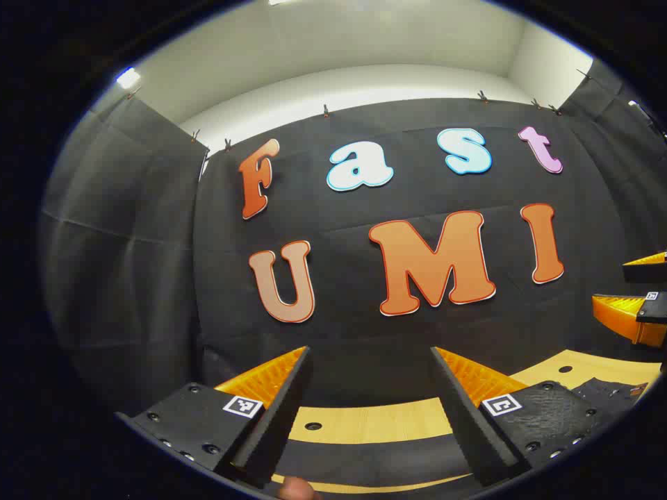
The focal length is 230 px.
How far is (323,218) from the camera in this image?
2.084ft

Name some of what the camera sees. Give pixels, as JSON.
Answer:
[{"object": "pale wooden table", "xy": [369, 423]}, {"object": "jeans", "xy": [608, 392]}]

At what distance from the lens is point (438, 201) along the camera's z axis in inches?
21.77

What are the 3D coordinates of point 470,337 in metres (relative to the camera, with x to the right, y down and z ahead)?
(0.360, 0.269, 0.471)

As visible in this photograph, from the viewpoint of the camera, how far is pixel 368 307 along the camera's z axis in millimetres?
565

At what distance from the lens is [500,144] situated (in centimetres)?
50.9

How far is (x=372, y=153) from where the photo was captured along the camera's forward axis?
62.5 cm

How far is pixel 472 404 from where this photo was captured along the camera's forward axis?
2.19 inches

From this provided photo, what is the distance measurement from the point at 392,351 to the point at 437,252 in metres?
0.327

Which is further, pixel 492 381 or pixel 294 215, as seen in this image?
pixel 294 215

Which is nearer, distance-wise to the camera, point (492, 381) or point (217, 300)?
point (492, 381)

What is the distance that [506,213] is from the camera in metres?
0.482

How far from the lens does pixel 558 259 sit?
39.7 centimetres

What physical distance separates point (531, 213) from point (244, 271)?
927 millimetres

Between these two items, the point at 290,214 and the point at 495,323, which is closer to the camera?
the point at 495,323

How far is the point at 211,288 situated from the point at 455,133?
40.92 inches

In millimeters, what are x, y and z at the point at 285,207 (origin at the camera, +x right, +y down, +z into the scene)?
(-154, -151, 678)

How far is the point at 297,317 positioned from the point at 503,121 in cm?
106.9
